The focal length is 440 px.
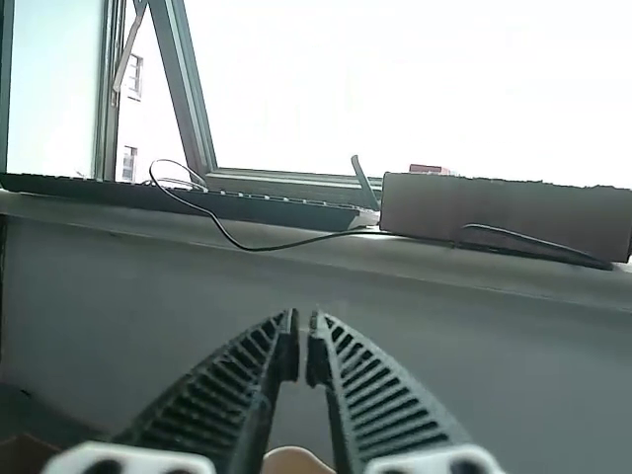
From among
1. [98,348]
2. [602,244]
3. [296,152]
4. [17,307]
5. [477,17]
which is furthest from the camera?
[296,152]

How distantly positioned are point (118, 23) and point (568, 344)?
2.612 ft

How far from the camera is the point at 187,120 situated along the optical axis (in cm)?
88.0

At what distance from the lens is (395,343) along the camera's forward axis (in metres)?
0.402

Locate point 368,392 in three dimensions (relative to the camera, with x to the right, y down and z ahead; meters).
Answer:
(0.008, 0.032, 0.092)

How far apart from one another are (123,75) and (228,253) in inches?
19.03

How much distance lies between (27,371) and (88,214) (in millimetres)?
275

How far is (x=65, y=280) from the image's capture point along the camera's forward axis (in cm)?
56.8

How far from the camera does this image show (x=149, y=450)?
0.243 ft

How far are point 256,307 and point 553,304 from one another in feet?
0.899

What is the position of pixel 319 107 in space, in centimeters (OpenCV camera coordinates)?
(-1.5, -23.8, 81.4)

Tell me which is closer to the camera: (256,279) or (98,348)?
(256,279)

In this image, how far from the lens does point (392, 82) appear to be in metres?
0.752

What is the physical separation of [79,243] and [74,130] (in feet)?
0.770

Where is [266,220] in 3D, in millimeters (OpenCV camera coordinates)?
(-57, -16, 413)

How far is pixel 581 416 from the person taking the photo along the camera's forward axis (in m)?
0.346

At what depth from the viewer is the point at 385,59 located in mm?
742

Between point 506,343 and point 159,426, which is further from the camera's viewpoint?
point 506,343

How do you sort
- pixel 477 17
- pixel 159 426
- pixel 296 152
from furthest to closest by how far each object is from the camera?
pixel 296 152, pixel 477 17, pixel 159 426

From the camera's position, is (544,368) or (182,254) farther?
(182,254)

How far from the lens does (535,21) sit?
0.647 metres

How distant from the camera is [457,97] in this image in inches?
28.45

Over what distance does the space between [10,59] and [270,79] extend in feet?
1.318
